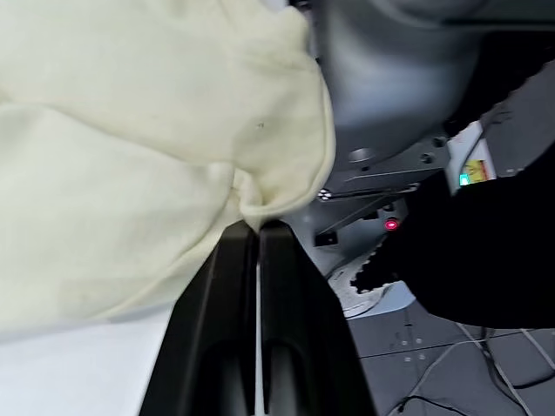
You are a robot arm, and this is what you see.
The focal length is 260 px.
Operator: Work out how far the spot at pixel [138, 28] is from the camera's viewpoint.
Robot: about 5.4 inches
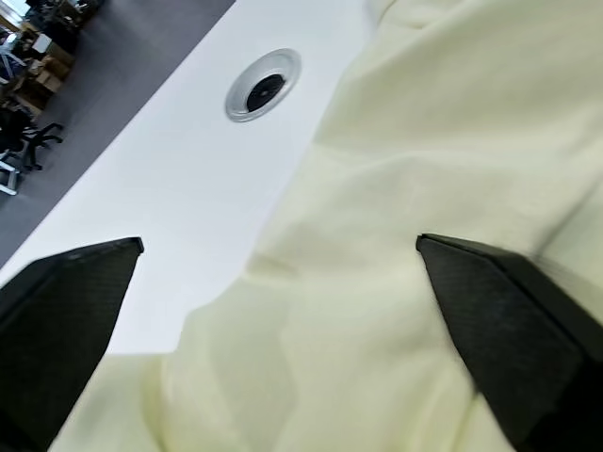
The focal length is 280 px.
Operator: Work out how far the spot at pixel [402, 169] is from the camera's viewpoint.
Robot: about 4.6 inches
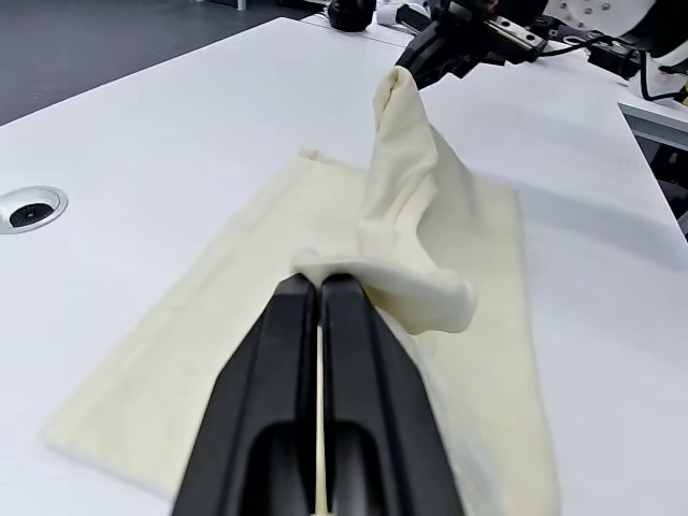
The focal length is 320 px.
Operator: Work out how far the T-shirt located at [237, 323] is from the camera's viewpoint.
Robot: about 8.9 inches
